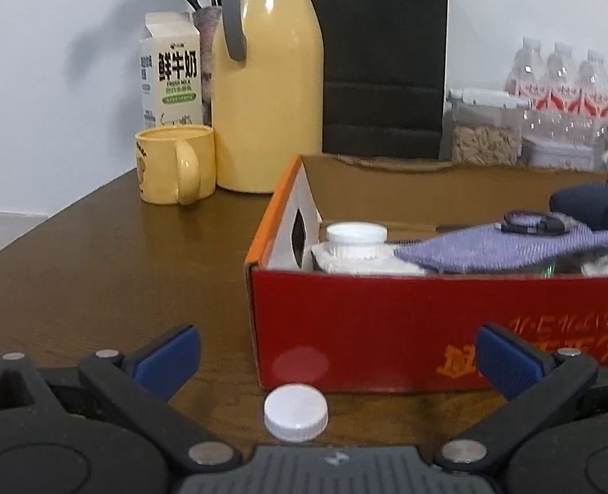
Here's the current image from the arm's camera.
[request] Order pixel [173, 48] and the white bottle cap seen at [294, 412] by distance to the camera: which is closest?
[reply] the white bottle cap seen at [294, 412]
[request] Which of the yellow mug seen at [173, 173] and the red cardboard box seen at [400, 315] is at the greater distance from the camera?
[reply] the yellow mug
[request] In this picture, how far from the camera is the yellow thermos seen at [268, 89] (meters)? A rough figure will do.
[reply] 0.47 metres
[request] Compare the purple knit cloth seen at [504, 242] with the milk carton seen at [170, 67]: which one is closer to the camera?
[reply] the purple knit cloth
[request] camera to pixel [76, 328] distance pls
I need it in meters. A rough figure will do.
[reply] 0.26 metres
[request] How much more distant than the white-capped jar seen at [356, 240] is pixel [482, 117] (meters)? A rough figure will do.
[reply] 0.27 metres
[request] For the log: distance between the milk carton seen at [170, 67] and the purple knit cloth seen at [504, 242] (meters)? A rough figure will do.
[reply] 0.50 metres
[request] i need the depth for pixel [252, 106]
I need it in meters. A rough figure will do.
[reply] 0.47 metres
